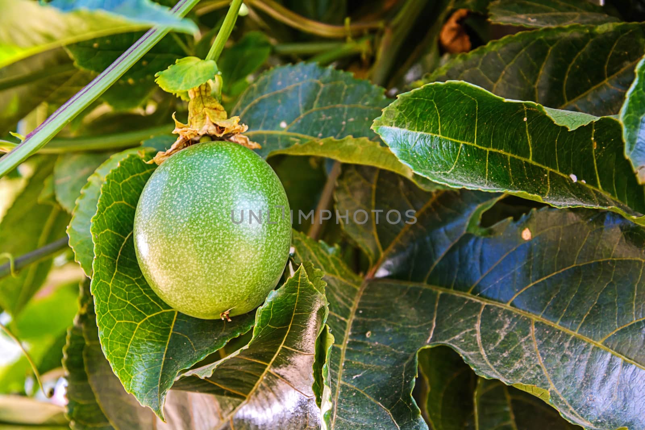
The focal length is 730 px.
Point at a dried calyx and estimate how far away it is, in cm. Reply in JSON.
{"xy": [206, 123], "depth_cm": 27.3}
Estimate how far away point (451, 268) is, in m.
0.299
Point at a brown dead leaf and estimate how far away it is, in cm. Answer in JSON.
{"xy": [455, 33], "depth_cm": 33.9}
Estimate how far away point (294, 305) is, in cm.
23.6
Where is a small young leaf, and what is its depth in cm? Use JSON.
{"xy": [135, 304], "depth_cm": 25.6}
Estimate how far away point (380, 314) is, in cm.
28.6
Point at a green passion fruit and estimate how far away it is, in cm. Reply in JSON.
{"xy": [212, 229], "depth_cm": 23.6}
